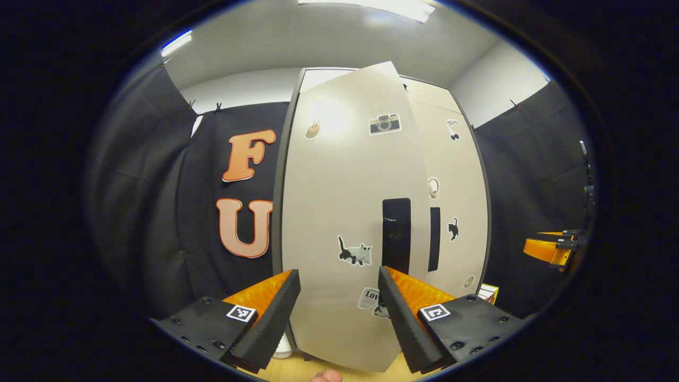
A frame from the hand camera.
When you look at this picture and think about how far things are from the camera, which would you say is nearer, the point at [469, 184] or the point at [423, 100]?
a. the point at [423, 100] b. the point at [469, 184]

b.

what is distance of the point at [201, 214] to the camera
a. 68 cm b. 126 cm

a.

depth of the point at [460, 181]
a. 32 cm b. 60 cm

a.

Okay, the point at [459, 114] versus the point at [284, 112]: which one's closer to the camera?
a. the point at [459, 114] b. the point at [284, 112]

a.

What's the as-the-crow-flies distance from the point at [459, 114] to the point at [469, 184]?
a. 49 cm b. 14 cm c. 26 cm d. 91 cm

c.

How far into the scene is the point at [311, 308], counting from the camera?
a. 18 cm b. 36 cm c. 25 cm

c.

